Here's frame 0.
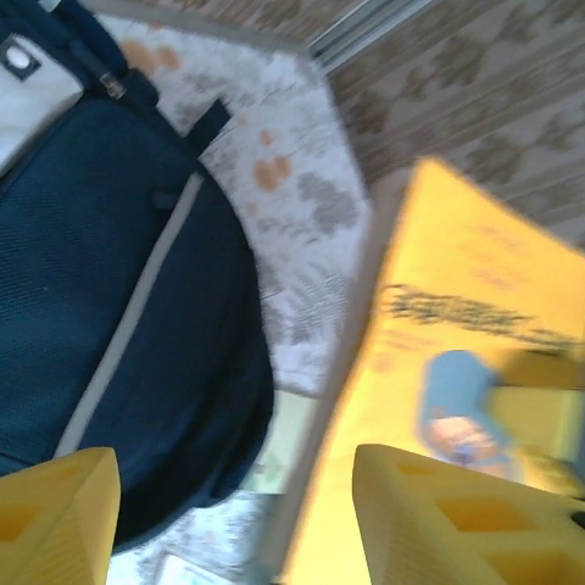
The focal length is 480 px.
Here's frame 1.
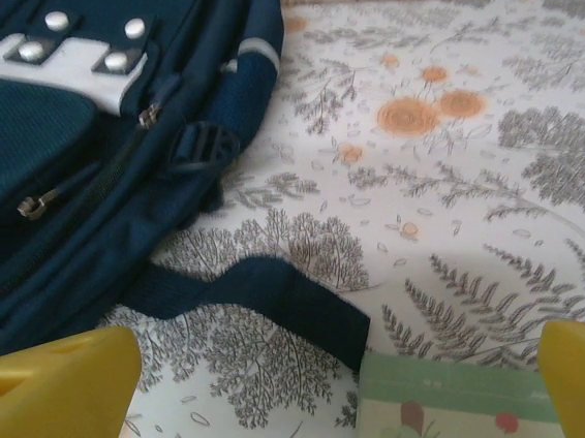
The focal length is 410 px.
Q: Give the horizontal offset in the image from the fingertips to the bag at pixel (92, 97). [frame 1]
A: It's 14.7 centimeters left.
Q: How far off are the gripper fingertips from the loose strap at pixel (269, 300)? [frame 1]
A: The gap is 6.5 centimeters.
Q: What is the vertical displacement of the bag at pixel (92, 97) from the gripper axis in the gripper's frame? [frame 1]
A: Offset is 1.9 centimeters up.
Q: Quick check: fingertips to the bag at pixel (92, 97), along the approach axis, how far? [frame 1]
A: Something like 17.7 centimeters.
